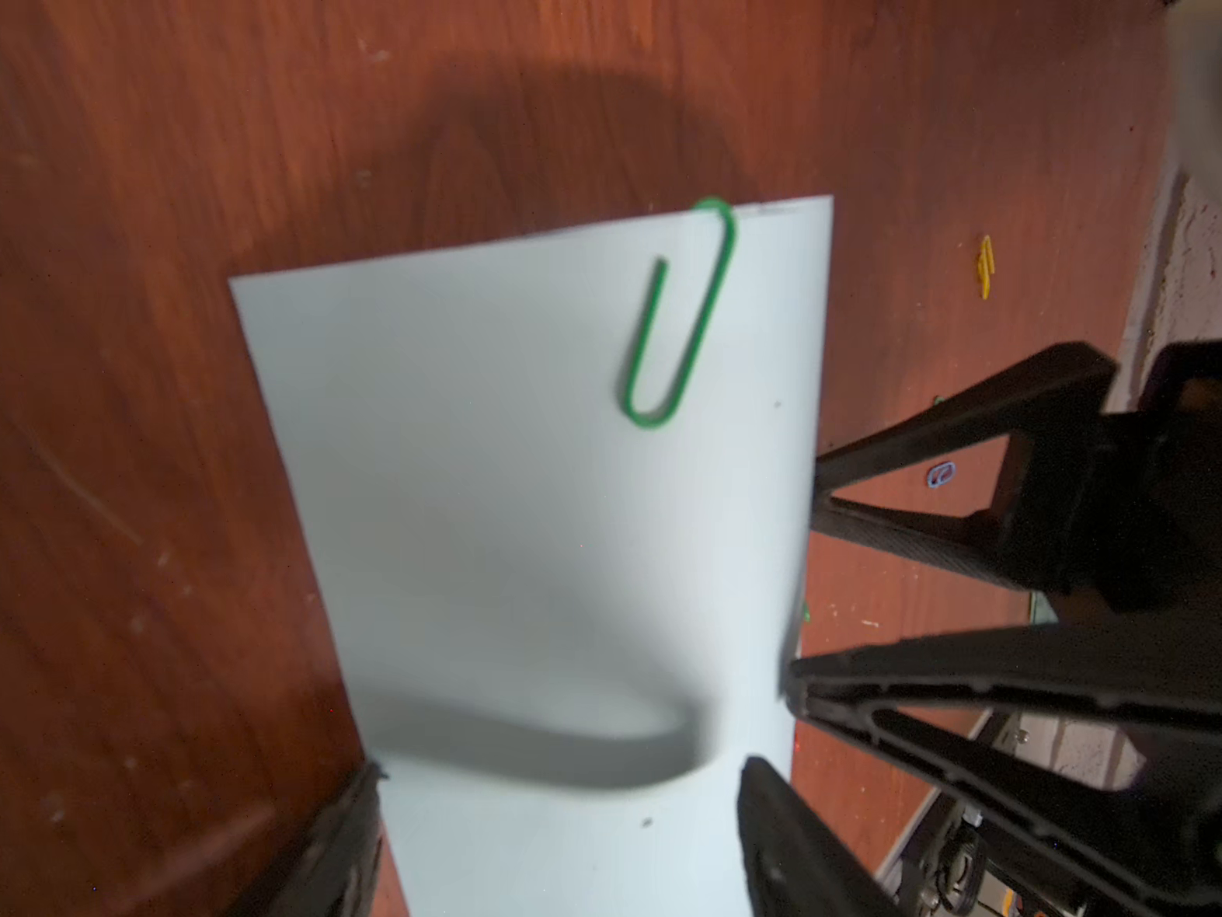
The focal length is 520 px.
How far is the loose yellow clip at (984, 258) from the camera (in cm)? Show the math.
True size ≈ 2.5 cm
Opposite edges: (983, 237), (988, 297)
Apparent size = √((988 − 983)² + (297 − 237)²) = 60 px
Depth = focal length × true size / apparent size = 520 × 2.5 / 60 = 21.7 cm
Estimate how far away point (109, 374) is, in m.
0.064
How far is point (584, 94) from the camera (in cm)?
9.4
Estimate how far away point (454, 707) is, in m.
0.102
